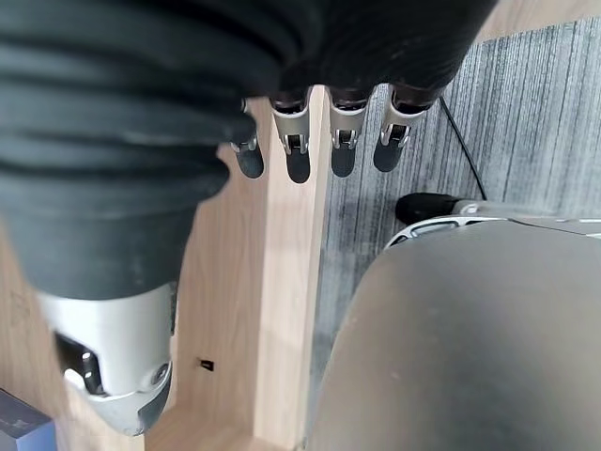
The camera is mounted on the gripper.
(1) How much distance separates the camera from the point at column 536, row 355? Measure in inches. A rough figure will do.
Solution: 4
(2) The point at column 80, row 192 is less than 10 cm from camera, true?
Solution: Yep
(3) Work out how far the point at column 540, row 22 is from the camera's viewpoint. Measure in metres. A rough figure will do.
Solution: 0.46
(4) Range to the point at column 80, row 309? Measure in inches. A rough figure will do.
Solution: 2
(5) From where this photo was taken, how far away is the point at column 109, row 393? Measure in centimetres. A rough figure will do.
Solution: 6
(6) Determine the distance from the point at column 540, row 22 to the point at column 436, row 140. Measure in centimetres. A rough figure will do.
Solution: 22
